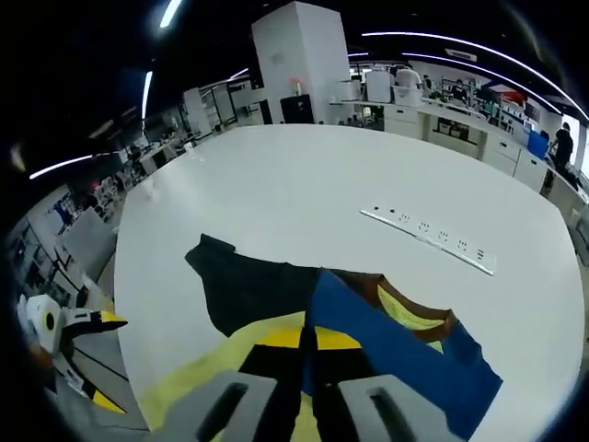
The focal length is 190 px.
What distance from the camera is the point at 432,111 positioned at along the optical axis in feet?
4.614

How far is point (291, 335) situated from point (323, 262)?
0.694 ft

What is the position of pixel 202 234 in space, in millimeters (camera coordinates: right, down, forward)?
(-220, -5, 386)

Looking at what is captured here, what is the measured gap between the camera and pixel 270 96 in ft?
7.942

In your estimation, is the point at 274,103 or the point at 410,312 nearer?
the point at 410,312

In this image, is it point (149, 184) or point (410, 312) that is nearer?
point (410, 312)

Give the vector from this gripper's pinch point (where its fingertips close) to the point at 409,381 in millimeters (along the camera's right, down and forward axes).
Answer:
(105, 105, 18)

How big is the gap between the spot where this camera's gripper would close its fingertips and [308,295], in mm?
136

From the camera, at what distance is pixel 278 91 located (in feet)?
7.467

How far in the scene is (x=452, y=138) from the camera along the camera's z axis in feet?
9.123

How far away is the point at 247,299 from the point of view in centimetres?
26.6

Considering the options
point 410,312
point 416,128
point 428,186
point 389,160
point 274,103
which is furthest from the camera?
point 274,103

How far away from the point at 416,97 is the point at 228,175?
2.121 metres

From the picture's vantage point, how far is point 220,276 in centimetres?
30.4

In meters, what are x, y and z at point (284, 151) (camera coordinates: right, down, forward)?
(-0.074, -0.335, 0.712)

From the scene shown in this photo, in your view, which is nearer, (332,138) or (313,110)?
(332,138)

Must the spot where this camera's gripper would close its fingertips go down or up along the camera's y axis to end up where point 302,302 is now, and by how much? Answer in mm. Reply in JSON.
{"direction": "down", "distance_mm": 34}

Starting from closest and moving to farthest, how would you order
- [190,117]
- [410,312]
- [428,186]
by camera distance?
[410,312]
[428,186]
[190,117]

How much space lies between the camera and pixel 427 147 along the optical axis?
0.597m

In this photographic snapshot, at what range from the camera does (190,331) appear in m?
0.239

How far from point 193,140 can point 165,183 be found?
513.9 cm

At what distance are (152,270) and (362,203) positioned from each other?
1.659 feet

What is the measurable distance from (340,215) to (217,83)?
6377 mm

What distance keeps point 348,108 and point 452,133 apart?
106.72 inches

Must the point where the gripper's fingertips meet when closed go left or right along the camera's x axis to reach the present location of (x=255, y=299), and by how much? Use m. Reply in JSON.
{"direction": "left", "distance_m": 0.081}

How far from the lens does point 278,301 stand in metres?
0.258

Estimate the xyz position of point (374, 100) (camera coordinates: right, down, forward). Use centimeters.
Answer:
(80.6, -155.1, 171.8)
